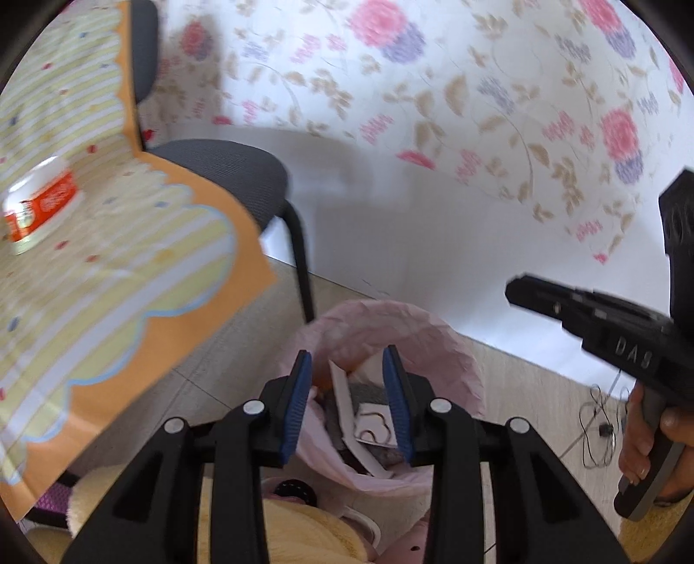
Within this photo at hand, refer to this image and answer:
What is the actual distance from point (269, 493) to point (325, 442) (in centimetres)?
22.4

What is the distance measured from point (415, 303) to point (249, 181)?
591mm

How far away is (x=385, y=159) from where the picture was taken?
0.486 m

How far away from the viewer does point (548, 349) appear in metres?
0.636

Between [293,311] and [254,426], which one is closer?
[254,426]

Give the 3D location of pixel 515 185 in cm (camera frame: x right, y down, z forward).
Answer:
(32.4, -20.6, 40.7)

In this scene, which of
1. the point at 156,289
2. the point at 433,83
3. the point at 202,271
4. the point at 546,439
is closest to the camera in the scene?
the point at 156,289

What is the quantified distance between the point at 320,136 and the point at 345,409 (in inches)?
20.65

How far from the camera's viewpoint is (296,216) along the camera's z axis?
0.268 metres

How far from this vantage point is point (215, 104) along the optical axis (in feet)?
1.637

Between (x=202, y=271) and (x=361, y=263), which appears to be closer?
(x=202, y=271)

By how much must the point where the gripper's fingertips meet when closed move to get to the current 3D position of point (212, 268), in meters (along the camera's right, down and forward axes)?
(-0.092, -0.052, 0.038)

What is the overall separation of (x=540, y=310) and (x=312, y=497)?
419 millimetres

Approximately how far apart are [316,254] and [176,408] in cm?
54.5

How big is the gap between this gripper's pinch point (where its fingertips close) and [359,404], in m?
0.308

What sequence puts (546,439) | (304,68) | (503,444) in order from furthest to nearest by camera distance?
1. (546,439)
2. (304,68)
3. (503,444)

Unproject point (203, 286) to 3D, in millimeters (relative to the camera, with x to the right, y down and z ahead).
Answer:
(-97, -5, 163)

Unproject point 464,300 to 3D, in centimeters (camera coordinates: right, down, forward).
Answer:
(30.5, 1.8, 64.7)

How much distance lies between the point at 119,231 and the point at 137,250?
0.145ft

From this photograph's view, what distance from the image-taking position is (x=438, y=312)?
2.331ft

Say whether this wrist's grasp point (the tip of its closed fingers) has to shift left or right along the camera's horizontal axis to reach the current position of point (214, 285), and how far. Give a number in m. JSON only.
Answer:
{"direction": "left", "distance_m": 0.091}

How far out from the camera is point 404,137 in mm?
439

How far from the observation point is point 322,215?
2.096 feet

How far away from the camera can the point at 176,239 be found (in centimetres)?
16.1

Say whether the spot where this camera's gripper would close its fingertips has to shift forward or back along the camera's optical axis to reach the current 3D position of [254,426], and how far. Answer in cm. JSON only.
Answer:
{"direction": "back", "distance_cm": 6.2}

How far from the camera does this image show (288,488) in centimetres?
34.3

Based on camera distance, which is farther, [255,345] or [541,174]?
[255,345]
